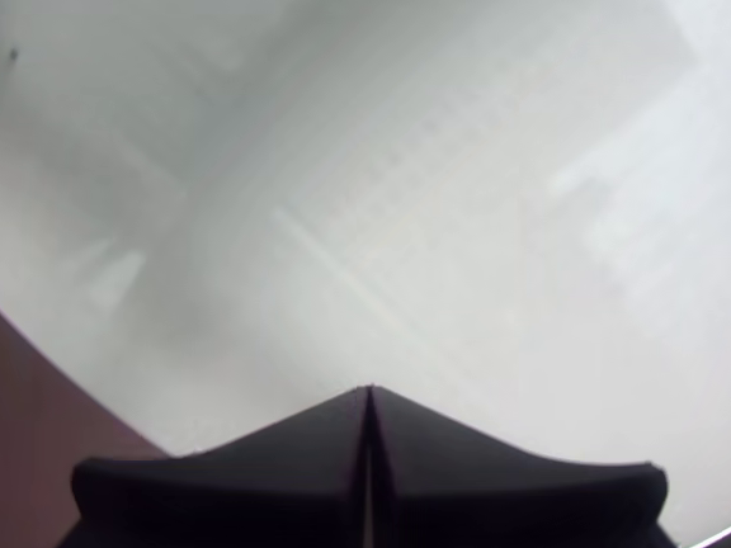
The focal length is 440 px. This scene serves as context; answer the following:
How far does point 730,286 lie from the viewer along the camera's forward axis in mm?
411

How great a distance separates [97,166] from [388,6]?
13.35 inches

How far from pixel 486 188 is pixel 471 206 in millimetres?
23

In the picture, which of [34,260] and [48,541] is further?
[34,260]

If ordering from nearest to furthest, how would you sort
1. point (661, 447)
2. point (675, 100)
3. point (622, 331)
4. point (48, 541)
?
point (48, 541), point (675, 100), point (622, 331), point (661, 447)

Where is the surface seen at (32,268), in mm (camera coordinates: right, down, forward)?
(-444, -10, 461)

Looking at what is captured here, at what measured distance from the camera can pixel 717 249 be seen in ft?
1.286

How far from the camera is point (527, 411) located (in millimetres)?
523

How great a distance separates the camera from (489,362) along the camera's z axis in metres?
0.487

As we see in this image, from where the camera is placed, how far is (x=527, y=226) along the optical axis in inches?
15.94

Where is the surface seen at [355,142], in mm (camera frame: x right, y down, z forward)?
(-9, -117, 379)

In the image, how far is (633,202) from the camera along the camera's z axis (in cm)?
38.2

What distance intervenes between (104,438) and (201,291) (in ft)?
0.646

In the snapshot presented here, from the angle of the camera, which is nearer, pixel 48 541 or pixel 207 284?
pixel 48 541

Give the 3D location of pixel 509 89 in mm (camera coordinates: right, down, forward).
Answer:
(125, -162, 345)

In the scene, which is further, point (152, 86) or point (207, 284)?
point (207, 284)

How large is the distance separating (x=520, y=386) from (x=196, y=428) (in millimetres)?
420

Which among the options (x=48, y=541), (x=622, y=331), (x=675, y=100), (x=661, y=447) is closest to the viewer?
(x=48, y=541)

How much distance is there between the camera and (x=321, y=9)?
32.3cm

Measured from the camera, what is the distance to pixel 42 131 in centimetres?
38.4

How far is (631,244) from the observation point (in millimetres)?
403

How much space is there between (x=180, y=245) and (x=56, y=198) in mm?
181

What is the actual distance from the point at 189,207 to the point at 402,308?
24.6 cm
